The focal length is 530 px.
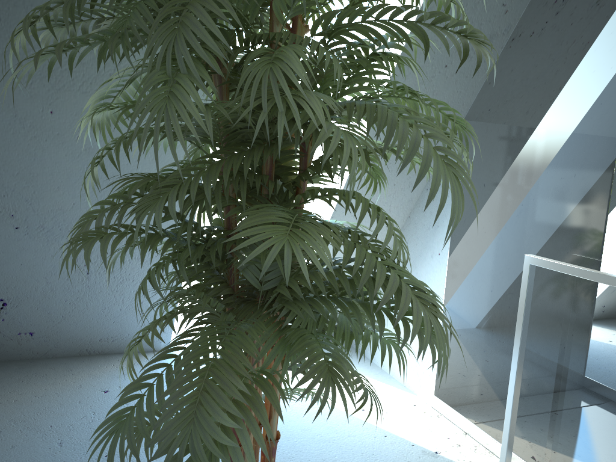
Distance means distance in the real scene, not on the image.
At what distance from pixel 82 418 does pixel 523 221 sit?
196 centimetres

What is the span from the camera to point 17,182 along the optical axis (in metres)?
2.02

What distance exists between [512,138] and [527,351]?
2.71 ft

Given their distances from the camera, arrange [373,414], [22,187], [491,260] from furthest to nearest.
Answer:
1. [373,414]
2. [491,260]
3. [22,187]

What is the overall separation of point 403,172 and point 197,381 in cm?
188

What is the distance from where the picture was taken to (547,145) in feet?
6.41

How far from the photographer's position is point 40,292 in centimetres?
247

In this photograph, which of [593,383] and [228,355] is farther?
[593,383]

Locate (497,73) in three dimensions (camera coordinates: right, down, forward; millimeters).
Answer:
(779, -650, 2197)

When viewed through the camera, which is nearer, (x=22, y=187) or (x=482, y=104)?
(x=22, y=187)

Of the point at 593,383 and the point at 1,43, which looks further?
the point at 593,383

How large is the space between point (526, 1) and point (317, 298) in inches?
64.9

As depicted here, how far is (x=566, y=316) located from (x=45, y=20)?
70.6 inches

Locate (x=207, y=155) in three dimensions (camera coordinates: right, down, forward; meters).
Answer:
(-0.20, -0.15, 1.06)

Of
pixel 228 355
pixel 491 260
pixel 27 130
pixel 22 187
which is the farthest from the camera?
pixel 491 260

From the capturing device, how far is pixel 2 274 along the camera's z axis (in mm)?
2328

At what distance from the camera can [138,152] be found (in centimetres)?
207

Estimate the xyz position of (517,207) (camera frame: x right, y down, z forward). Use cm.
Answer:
(82, -9, 208)

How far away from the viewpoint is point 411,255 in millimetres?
2755

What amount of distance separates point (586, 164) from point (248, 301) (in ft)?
4.21

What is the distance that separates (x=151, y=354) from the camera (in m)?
2.99

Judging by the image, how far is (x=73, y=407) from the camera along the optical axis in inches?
91.6

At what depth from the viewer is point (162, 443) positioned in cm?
79
